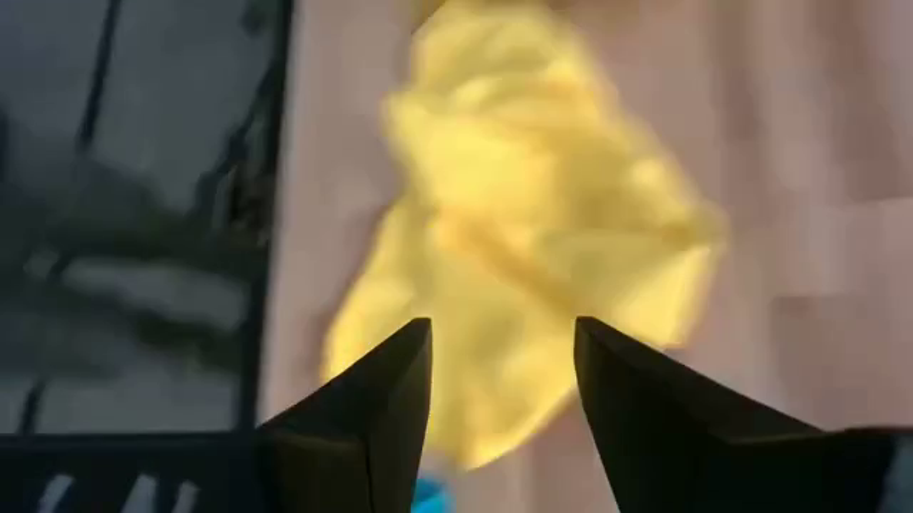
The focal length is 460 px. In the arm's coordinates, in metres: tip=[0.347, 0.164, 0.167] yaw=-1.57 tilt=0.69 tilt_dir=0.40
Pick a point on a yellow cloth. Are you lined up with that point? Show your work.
Yellow cloth: at (547, 227)
Where the gripper would land if lowered vertically: (574, 366)
Offset right in the picture ≈ -0.011 m
Offset up in the picture ≈ 0.083 m
Picture right, in the arm's axes = (cos(yaw), sin(yaw)) = (cos(-1.57), sin(-1.57)) = (0.001, -1.000)
Picture up, in the arm's axes = (-sin(yaw), cos(yaw)) = (1.000, 0.001)
Move = offset right · picture right + offset up · picture up = -0.011 · (0.001, -1.000) + 0.083 · (1.000, 0.001) = (0.083, 0.011) m
Target = tip + move = (0.347, 0.164) + (0.083, 0.011) = (0.430, 0.175) m
Distance to move = √(0.083² + 0.011²) = 0.084 m
Lined up (within 0.02 m)? 0.084 ≥ 0.02, so no
